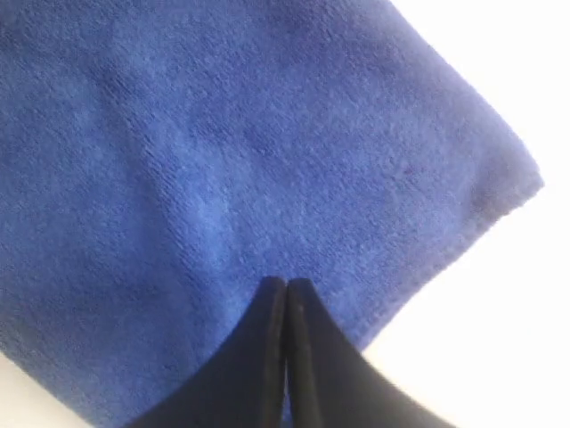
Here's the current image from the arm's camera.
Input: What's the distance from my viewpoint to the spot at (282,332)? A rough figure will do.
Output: 0.09 m
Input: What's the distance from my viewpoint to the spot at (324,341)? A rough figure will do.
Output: 0.08 m
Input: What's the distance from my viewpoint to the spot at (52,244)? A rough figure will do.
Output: 0.13 m
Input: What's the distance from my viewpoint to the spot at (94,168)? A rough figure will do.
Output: 0.13 m
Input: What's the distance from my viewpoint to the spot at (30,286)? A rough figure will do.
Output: 0.13 m
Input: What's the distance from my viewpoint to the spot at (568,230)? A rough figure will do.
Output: 0.16 m
